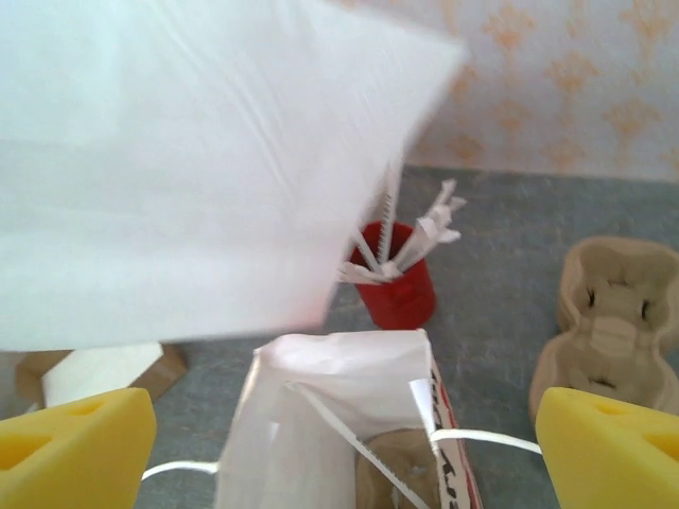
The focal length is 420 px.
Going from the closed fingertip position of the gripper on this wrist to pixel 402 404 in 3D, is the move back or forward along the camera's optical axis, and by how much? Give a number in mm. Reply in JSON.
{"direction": "forward", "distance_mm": 246}

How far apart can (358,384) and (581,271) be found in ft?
0.868

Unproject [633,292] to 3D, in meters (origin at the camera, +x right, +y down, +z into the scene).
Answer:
(0.294, 0.042, 0.417)

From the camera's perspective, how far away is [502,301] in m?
0.517

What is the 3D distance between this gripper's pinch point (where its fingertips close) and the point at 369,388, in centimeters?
22.5

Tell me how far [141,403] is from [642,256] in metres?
0.459

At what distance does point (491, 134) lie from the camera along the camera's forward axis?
2.025 feet

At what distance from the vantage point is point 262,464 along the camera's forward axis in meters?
0.263

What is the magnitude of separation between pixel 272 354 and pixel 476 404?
11.23 inches

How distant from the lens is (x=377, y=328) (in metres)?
0.551

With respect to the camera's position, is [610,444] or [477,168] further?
[477,168]

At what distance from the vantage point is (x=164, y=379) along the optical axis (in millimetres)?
584

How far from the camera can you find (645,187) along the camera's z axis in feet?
1.813

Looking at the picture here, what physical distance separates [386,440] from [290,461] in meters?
0.155

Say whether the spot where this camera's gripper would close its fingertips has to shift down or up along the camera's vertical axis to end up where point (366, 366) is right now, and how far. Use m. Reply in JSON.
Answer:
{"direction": "down", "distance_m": 0.041}

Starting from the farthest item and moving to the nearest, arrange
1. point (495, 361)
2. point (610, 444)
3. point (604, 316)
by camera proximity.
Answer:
point (495, 361) → point (604, 316) → point (610, 444)

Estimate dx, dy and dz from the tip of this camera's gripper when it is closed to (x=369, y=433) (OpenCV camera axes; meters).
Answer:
(0.026, 0.149, 0.323)

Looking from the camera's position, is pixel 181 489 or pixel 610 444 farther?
pixel 181 489

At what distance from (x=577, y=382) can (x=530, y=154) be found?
0.355 meters

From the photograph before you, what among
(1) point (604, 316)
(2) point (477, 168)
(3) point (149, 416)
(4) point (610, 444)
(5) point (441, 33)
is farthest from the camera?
(2) point (477, 168)

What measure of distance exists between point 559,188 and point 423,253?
0.308 meters

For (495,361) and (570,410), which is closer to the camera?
(570,410)

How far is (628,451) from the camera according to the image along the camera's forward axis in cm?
6.5

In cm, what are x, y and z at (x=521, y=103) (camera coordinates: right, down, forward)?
(24.0, -20.0, 55.7)

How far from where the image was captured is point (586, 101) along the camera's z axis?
517 millimetres

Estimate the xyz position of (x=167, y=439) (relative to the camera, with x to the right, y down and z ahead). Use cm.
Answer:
(-23.6, 25.2, 54.9)

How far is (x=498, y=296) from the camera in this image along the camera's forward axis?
524 millimetres
